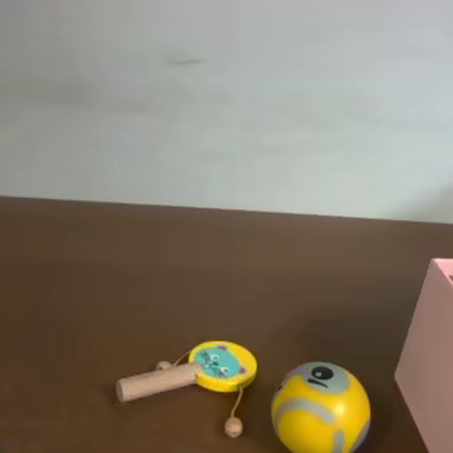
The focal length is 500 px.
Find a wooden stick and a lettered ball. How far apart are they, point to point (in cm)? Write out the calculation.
Wooden stick: pixel (141, 384), depth ≈ 32.5 cm
Lettered ball: pixel (322, 406), depth ≈ 27.3 cm
Gap across the image ≈ 11.0 cm
Depth gap = 32.5 - 27.3 = 5.2 cm
Distance = √(gap across the image² + depth gap²) = √(11.0² + 5.2²) = 12.2 cm
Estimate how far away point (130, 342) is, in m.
0.384
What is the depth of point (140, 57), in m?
0.527
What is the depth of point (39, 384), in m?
0.336
